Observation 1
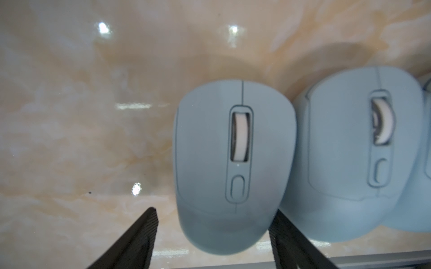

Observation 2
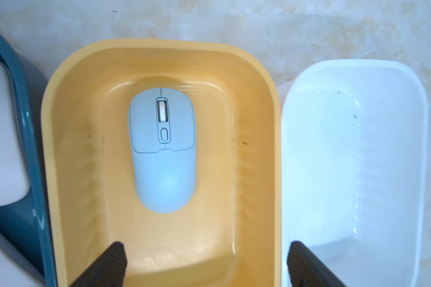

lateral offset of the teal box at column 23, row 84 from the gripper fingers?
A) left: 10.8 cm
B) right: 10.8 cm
A
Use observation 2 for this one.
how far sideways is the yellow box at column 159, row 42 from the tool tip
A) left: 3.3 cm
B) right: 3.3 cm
A
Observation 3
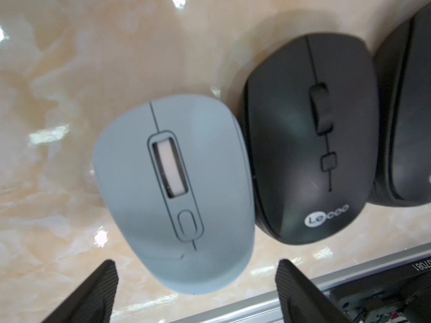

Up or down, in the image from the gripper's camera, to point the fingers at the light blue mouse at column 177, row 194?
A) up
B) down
A
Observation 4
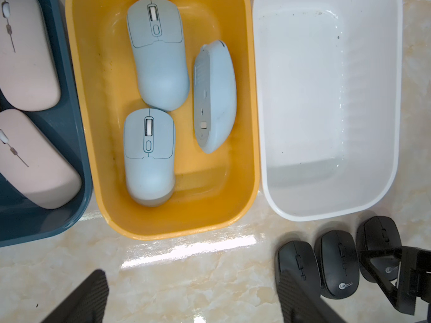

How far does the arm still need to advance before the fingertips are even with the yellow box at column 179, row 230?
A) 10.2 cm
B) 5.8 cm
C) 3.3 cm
A
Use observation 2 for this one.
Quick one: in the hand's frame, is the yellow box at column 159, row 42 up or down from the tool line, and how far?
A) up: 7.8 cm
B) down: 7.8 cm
A
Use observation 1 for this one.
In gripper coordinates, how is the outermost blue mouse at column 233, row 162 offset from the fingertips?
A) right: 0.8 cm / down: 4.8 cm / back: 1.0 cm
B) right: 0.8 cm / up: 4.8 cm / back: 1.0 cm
B
